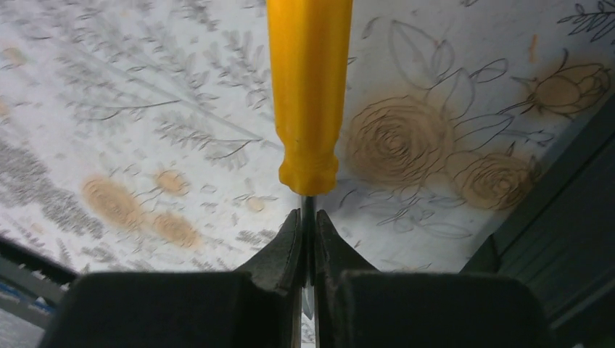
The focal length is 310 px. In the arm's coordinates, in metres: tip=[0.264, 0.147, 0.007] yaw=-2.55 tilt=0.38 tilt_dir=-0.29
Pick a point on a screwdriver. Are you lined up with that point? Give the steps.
Screwdriver: at (308, 22)
Where the gripper would land: (311, 208)
Gap right in the picture ≈ 0.011 m
Gap up in the picture ≈ 0.089 m
Picture right, in the arm's axes = (cos(yaw), sin(yaw)) = (cos(-2.55), sin(-2.55)) = (-0.830, -0.558)
Picture up, in the arm's axes = (-sin(yaw), cos(yaw)) = (0.558, -0.830)
Move = gap right * picture right + gap up * picture up = 0.011 * (-0.830, -0.558) + 0.089 * (0.558, -0.830) = (0.041, -0.080) m
New position = tip + move = (0.264, 0.147) + (0.041, -0.080) = (0.305, 0.067) m
Distance to move = sqrt(0.041^2 + (-0.080)^2) = 0.090 m
Lined up (within 0.02 m)? 0.090 >= 0.02, so no
